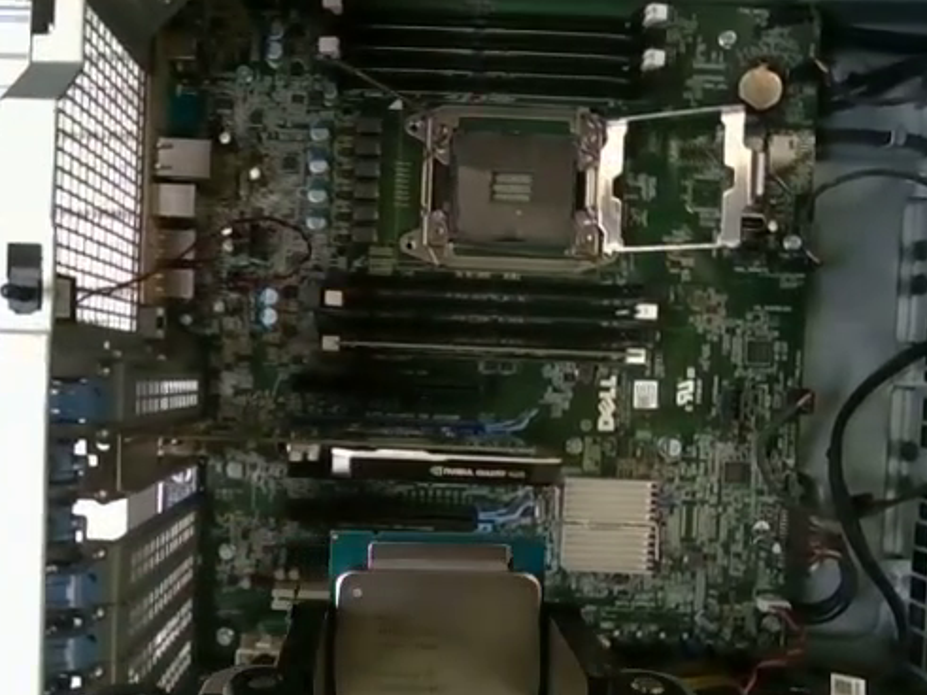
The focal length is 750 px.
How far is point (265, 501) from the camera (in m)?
0.362
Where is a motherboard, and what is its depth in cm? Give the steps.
Location: (493, 250)
Edge pixels: (176, 328), (803, 328)
Size in pixels = 803 - 176 = 627 px
True size: about 30.1 cm
Depth = focal length * true size / size in pixels = 750 * 30.1 / 627 = 36.0 cm
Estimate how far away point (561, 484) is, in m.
0.357
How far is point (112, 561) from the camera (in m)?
0.255
